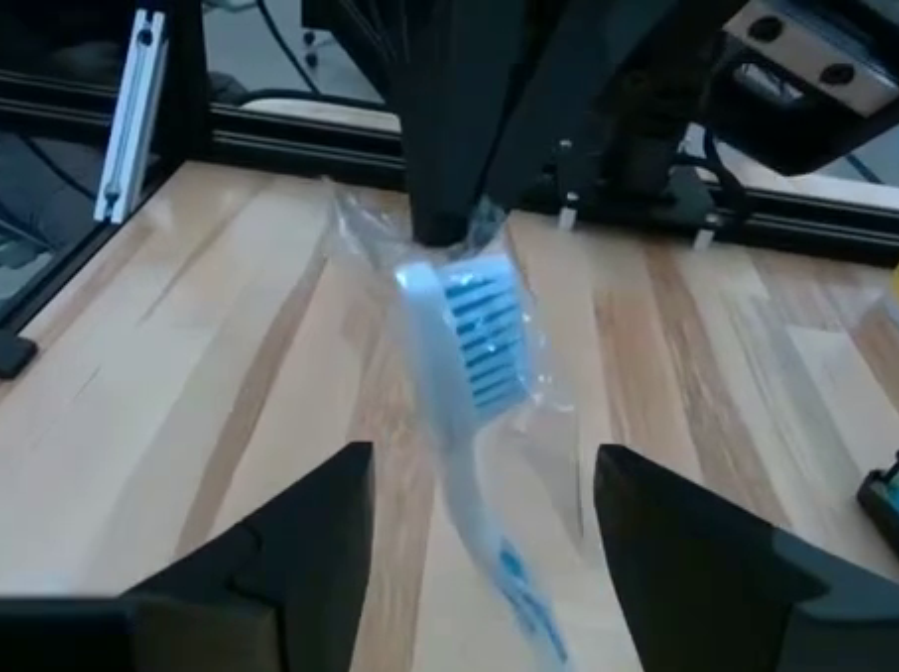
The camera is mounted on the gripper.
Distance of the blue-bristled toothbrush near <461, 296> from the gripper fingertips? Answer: 0.035 metres
